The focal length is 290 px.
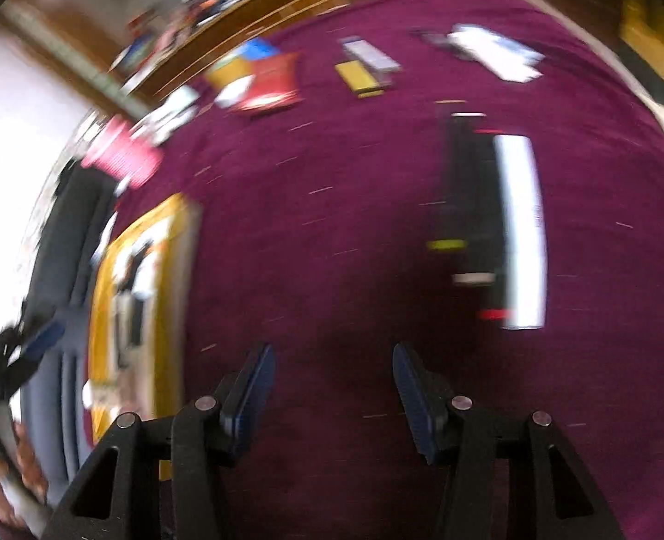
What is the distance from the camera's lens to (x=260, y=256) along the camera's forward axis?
24.0 centimetres

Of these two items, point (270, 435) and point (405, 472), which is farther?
point (270, 435)

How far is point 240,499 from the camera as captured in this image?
16.7cm

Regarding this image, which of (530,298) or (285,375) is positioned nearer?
(530,298)

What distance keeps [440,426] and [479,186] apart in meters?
0.157

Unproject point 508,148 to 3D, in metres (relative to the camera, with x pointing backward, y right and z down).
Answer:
(-0.169, 0.131, -0.091)

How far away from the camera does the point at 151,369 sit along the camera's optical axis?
0.640ft

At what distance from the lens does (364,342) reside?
0.577ft

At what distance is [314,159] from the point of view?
0.255 m

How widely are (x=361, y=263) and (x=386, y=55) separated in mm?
280

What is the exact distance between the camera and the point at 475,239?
163 mm

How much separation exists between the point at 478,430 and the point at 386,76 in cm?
32.4

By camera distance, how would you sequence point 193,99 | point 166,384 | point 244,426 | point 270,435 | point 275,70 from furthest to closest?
point 193,99 → point 275,70 → point 166,384 → point 270,435 → point 244,426

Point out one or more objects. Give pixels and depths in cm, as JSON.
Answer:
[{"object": "tray", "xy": [102, 295], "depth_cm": 30.8}, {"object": "black pen", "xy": [467, 202], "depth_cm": 16.9}, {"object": "white pen", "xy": [522, 230], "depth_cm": 15.0}]

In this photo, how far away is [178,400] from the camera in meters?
0.210

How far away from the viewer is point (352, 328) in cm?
18.3

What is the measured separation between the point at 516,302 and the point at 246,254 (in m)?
0.215

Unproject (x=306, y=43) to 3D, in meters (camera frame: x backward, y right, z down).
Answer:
(-0.385, -0.045, -0.400)
